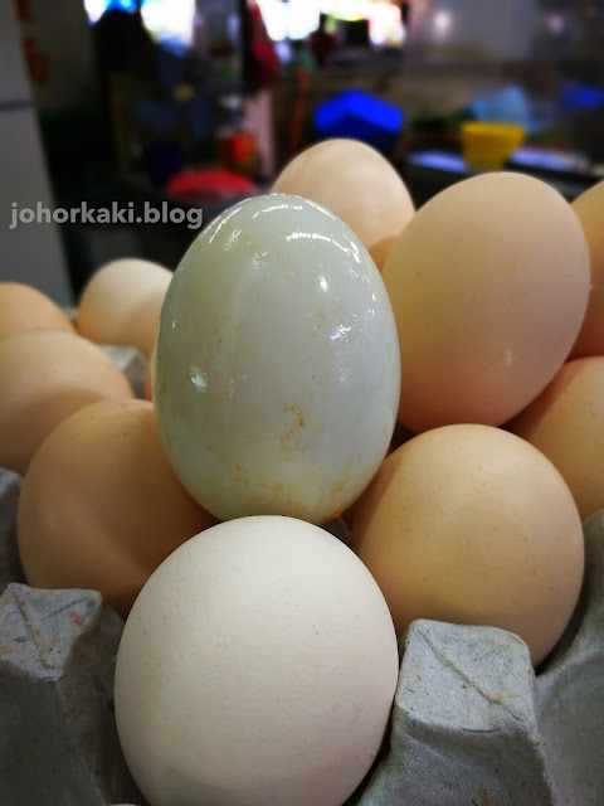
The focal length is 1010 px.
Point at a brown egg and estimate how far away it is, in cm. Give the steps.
Position in the image: (486, 299)
Opposite edges: (443, 425), (524, 178)
Apparent size = √((524 − 443)² + (425 − 178)²) = 260 px
Physical size ≈ 5.3 cm
Depth = focal length × physical size ÷ apparent size = 1010 × 5.3 ÷ 260 = 20.6 cm
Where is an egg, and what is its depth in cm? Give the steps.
Position in the image: (277, 363)
Opposite edges: (274, 514), (279, 197)
Apparent size = √((279 − 274)² + (514 − 197)²) = 317 px
Physical size ≈ 6.1 cm
Depth = focal length × physical size ÷ apparent size = 1010 × 6.1 ÷ 317 = 19.4 cm
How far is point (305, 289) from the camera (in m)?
0.192
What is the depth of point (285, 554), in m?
0.189
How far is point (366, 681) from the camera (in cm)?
18.8
